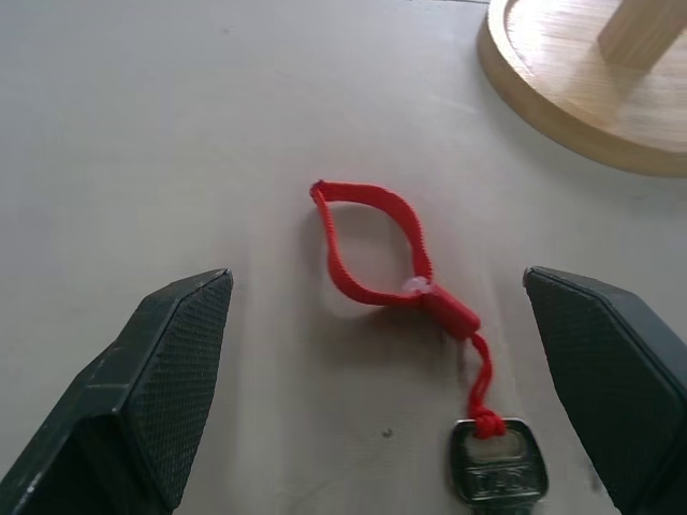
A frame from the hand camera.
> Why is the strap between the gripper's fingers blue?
The strap is actually red, not blue.
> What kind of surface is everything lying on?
It is a plain, pale greyish surface with a few small marks on it.
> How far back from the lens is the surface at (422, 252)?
Around 0.117m.
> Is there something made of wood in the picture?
Yes, there is.
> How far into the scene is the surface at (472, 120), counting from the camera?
Around 0.169m.
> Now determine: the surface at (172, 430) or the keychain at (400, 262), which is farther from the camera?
The keychain at (400, 262).
